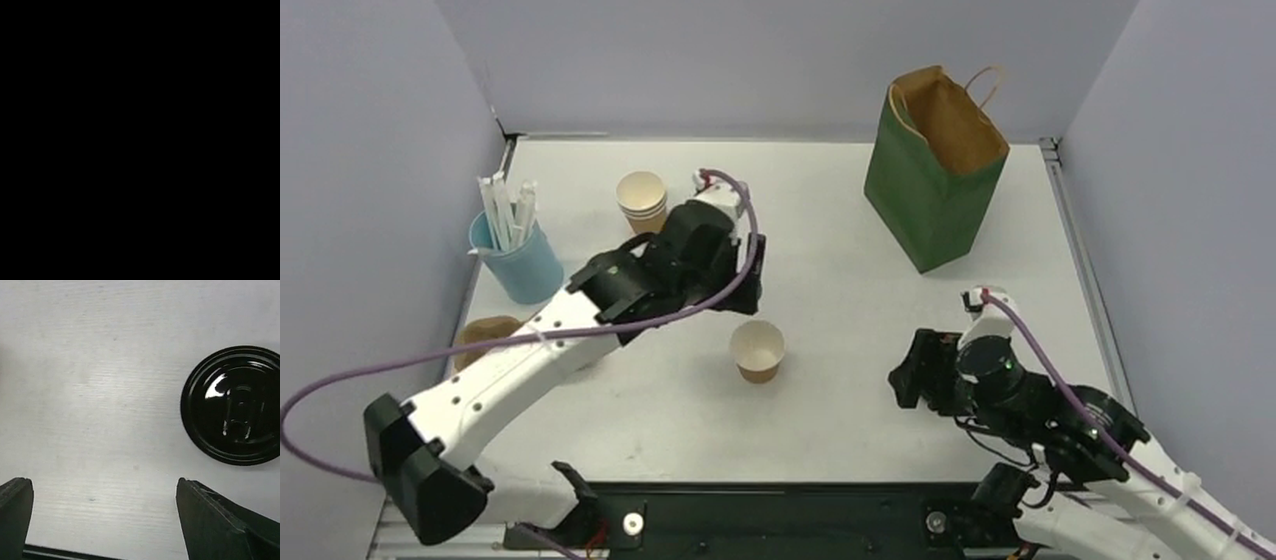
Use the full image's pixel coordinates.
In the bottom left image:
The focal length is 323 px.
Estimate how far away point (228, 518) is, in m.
0.092
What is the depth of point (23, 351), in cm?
34.8
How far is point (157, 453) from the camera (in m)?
0.312
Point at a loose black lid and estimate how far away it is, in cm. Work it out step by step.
Location: (245, 404)
Endpoints: (244, 346), (244, 464)
Span in the image = 464 − 346 = 118 px
Real span ≈ 9.3 cm
Depth = focal length × real span / span in the image = 323 × 9.3 / 118 = 25.5 cm
